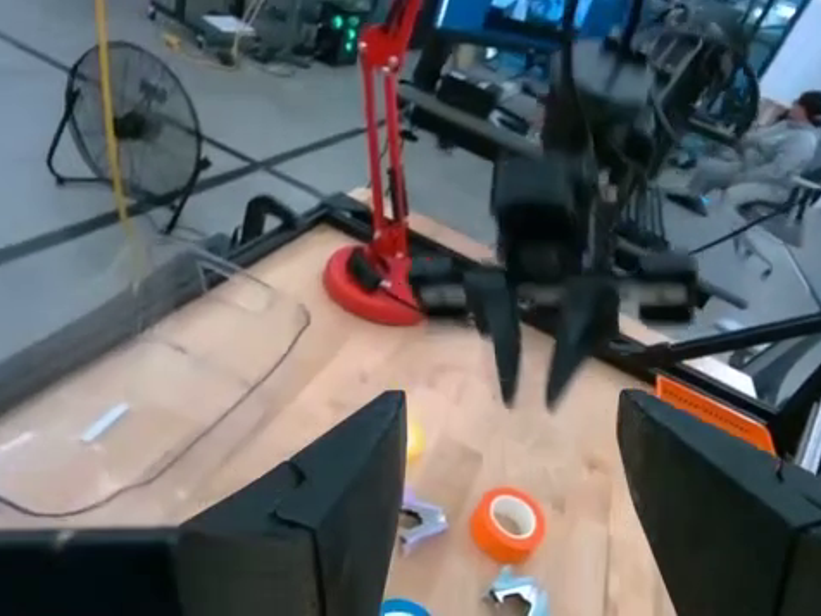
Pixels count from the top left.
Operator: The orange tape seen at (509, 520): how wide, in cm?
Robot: Looks like 5.8cm.
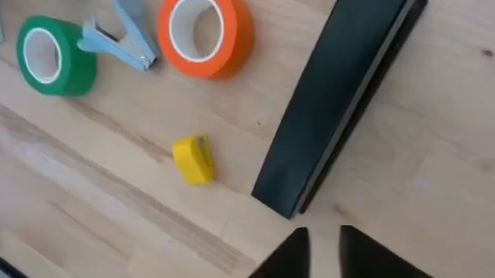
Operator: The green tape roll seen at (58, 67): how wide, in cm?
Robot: Looks like 6.6cm.
